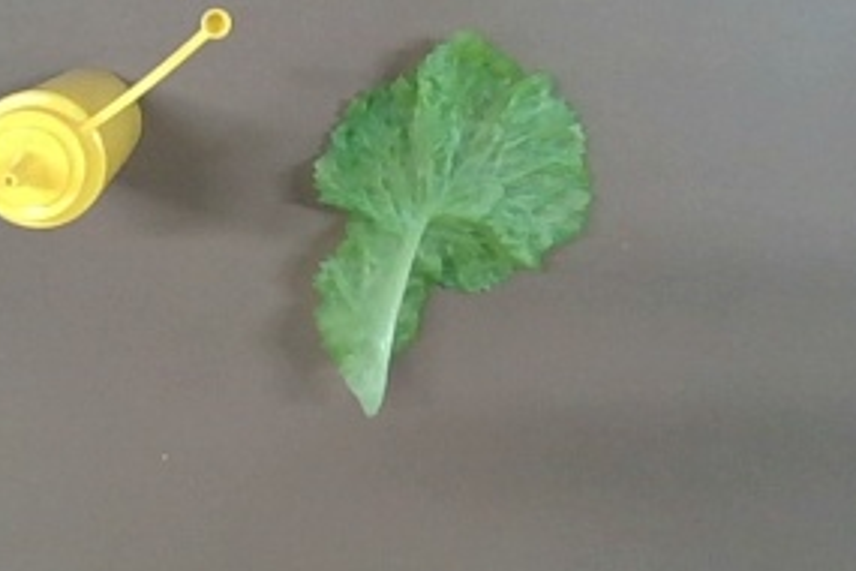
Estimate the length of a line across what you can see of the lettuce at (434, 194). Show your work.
Real size: about 14.4 cm
Endpoints: (316, 300), (554, 88)
Apparent size = sqrt((554 - 316)^2 + (300 - 88)^2) = 319 px
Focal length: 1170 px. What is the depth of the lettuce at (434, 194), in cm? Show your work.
Distance = focal length * real size / apparent size = 1170 * 14.4 / 319 = 52.8 cm
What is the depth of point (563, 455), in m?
0.573
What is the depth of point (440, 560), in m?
0.584
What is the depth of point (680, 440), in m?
0.571
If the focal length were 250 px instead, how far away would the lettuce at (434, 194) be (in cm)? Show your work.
Distance = focal length * real size / apparent size = 250 * 14.4 / 319 = 11.3 cm
